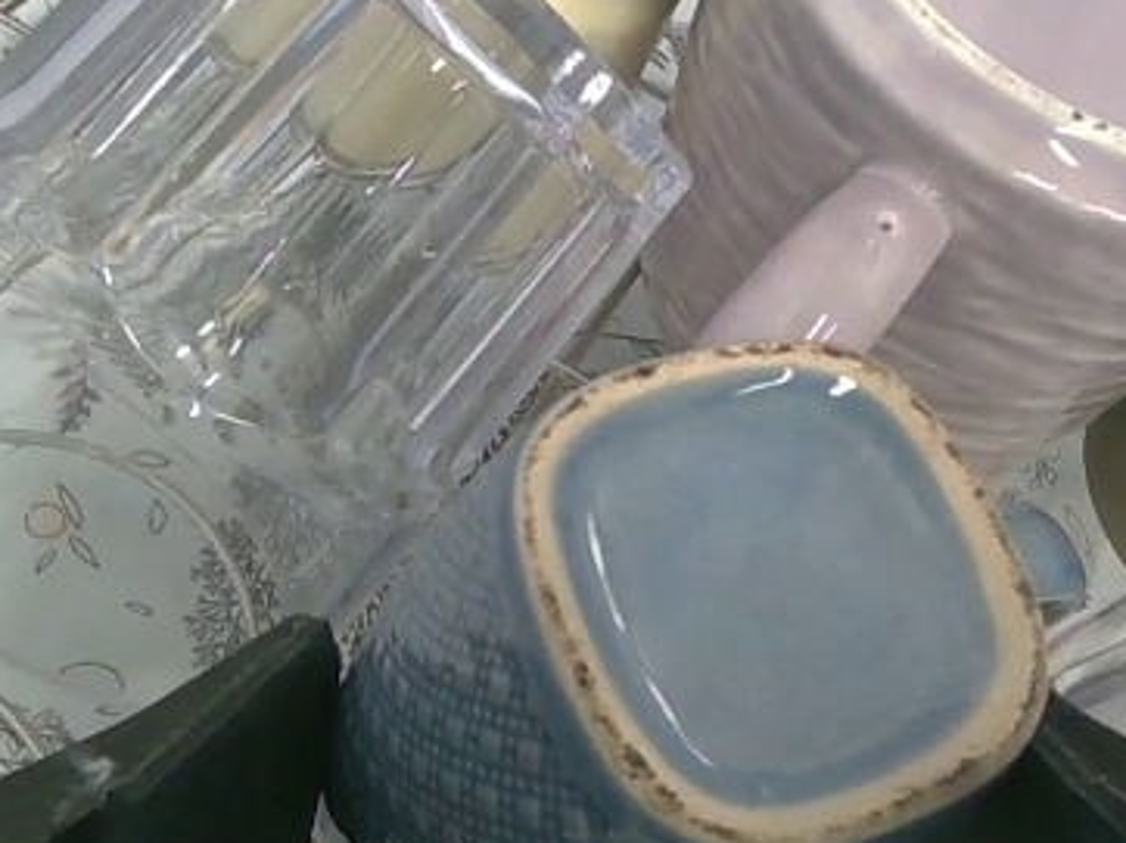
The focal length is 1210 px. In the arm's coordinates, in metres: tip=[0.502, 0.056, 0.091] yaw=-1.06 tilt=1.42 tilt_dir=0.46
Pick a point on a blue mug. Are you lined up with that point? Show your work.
Blue mug: pixel (688, 676)
Going straight down, the gripper lands at: (613, 656)
Gap right in the image ≈ -0.011 m (measured parallel to the ground, though from here the point appears right of the landing spot)
Gap up in the image ≈ -0.025 m
Image right, in the arm's axes = (cos(yaw), sin(yaw)) = (cos(-1.06), sin(-1.06)) = (0.489, -0.872)
Image up, in the arm's axes = (-sin(yaw), cos(yaw)) = (0.872, 0.489)
Move = gap right · image right + gap up · image up = -0.011 · (0.489, -0.872) + (-0.025) · (0.872, 0.489) = (-0.027, -0.003) m
Goal = tip + move = (0.502, 0.056) + (-0.027, -0.003) = (0.475, 0.053) m
Distance to move = √((-0.027)² + (-0.003)²) = 0.027 m
Lined up (within 0.02 m)? 0.027 ≥ 0.02, so no
